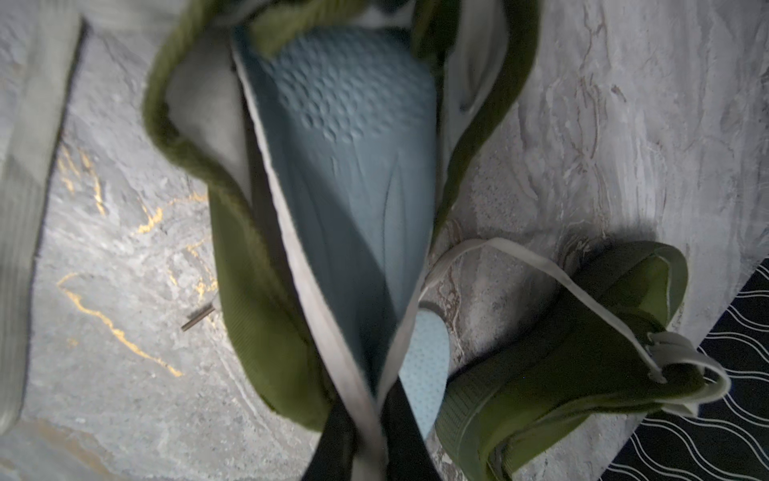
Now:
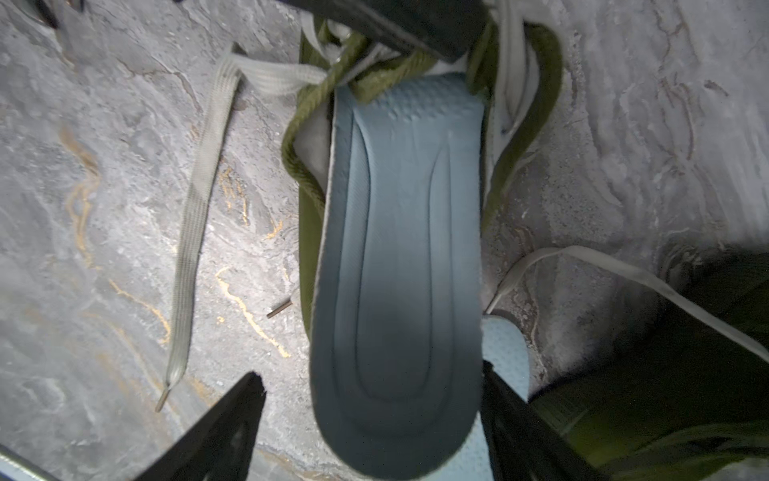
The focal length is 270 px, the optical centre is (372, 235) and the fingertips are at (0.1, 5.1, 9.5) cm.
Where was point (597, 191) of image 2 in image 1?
[519, 184]
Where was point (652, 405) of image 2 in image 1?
[546, 381]
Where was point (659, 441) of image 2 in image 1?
[550, 413]
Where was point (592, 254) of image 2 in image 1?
[510, 245]
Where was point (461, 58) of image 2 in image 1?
[404, 7]
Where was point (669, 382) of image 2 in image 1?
[560, 360]
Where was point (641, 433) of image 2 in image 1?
[537, 407]
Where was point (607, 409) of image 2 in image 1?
[511, 387]
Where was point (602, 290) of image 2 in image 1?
[515, 277]
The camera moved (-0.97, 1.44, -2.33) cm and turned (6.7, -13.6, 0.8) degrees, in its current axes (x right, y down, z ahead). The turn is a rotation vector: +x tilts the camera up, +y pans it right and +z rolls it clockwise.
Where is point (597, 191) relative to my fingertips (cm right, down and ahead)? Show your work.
Match in image 1: (519, 184)
Lens distortion: small
With the camera's turn undone = (519, 184) rotated by (-6.7, 13.6, -0.8) degrees = (612, 207)
Shift in y = 207 − 191 = 16 px
Pixels from centre = 207 − 235 = -28 px
Depth = (focal length × move down − pixels from centre × move ahead) / shift = (270 × 1.44 − (-28) × (-2.33)) / 16 = (388.8 − 65.24) / 16 = 323.56 / 16 = 20.2 cm
Right of the camera ≈ 16.9 cm
Down from the camera ≈ -3.1 cm
From the fingertips = (right, down, depth) − fingertips = (16.9, -3.1, 20.2) − (0.1, 5.1, 9.5) = (16.8, -8.2, 10.7) cm
Between the fingers? no
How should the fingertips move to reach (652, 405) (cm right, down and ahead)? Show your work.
Match in image 1: (546, 381)
Lens distortion: small
With the camera's turn undone = (546, 381) rotated by (-6.7, 13.6, -0.8) degrees = (682, 463)
Shift in y = 463 − 405 = 58 px
Pixels from centre = 463 − 235 = 228 px
Depth = (focal length × move down − pixels from centre × move ahead) / shift = (270 × 1.44 − 228 × (-2.33)) / 58 = (388.8 − (-531.24)) / 58 = 920.04 / 58 = 15.9 cm
Right of the camera ≈ 16.6 cm
Down from the camera ≈ 9.4 cm
From the fingertips = (right, down, depth) − fingertips = (16.6, 9.4, 15.9) − (0.1, 5.1, 9.5) = (16.5, 4.3, 6.4) cm
Between the fingers? no
